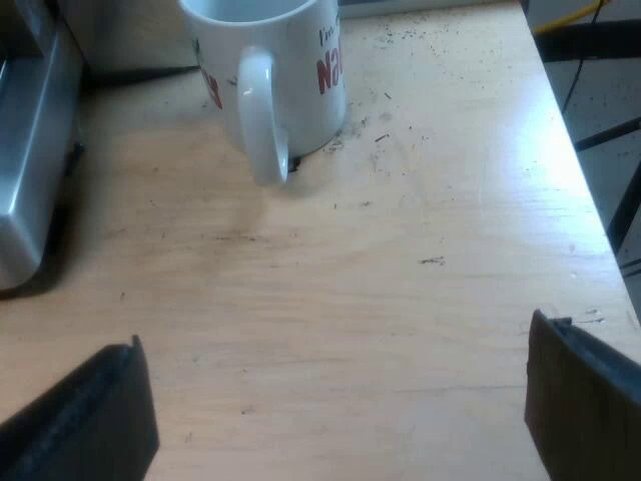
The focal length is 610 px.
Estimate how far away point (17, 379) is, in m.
0.304
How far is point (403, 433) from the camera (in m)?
0.271
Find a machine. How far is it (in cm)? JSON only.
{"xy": [30, 150], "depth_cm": 32.1}
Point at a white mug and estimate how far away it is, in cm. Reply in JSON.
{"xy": [275, 75], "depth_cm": 31.4}
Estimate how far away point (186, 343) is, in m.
0.307
